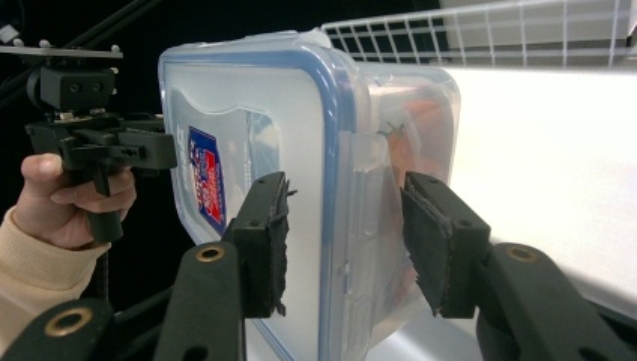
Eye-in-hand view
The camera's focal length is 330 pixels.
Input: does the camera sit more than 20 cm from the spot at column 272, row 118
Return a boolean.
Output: false
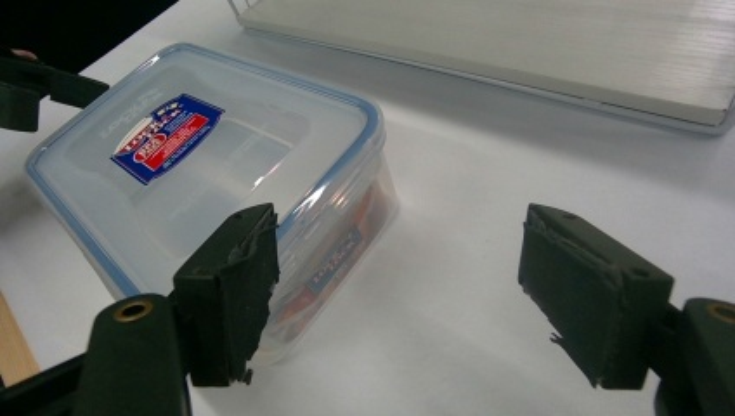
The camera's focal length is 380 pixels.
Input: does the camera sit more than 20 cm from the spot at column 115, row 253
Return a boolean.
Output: false
